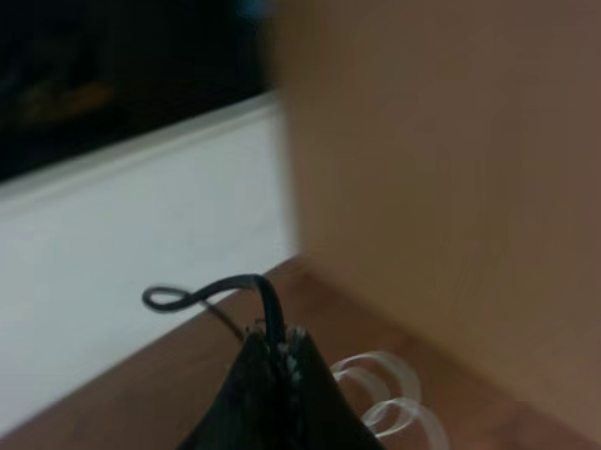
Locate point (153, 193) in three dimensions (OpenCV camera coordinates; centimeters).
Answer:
(-24.8, -5.3, 67.0)

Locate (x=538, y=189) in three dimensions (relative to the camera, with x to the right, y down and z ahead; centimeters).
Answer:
(27.8, -4.1, 49.5)

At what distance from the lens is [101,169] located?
0.60m

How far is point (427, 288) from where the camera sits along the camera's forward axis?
708mm

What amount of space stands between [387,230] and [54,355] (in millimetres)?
602

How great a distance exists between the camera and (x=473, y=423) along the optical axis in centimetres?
62.4

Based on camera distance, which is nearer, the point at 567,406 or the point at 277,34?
the point at 567,406

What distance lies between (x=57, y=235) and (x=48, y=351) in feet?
0.68

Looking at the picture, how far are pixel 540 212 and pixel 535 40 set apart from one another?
196 millimetres

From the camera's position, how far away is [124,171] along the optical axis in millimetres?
623

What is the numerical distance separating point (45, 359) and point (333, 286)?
1.852 ft

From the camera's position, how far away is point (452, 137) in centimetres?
54.7

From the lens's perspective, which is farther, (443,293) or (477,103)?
(443,293)

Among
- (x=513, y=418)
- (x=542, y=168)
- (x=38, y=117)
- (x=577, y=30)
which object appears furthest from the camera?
(x=513, y=418)

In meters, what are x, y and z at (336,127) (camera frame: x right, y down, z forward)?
(0.060, -0.165, 0.691)

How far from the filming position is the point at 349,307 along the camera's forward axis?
0.85m

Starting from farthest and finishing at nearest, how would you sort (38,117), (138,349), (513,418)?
(138,349) → (513,418) → (38,117)

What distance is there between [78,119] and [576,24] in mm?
643

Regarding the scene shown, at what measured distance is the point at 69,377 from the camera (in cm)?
68.1

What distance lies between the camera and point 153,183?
66.3 centimetres

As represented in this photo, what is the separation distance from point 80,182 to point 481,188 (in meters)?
0.56

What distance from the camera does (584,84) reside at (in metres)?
0.42

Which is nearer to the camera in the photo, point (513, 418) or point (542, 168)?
point (542, 168)
